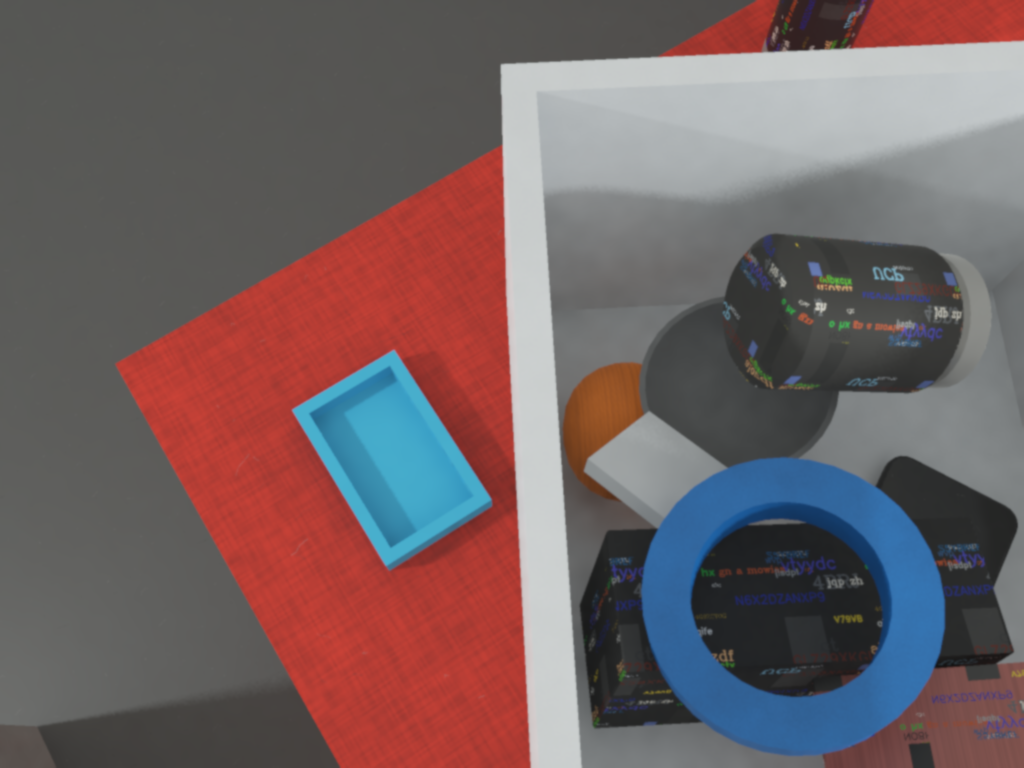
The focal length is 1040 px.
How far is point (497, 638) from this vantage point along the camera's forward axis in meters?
0.55

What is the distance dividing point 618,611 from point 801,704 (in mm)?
83

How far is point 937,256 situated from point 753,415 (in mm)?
113

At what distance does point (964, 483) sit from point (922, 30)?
30.5cm

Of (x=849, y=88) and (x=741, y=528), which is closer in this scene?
(x=849, y=88)

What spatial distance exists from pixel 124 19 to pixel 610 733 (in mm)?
1332

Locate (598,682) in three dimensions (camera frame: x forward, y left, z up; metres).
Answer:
(0.481, -0.040, -0.138)

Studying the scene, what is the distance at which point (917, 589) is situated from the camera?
15.59 inches

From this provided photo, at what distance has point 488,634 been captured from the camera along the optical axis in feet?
1.81

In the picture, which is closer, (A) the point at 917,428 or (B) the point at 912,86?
(B) the point at 912,86

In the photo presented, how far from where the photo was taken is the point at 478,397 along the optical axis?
0.60 metres

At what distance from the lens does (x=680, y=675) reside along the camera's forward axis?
398 mm

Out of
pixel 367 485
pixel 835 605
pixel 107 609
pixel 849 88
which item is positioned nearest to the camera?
pixel 849 88

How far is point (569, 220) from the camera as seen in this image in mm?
508

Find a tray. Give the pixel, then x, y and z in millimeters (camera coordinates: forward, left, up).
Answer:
(392, 459), at (582, 67, -42)

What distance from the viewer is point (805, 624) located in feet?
1.44

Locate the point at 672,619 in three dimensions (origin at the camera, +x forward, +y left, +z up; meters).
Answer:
(0.407, -0.063, -0.092)

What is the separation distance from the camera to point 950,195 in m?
0.50
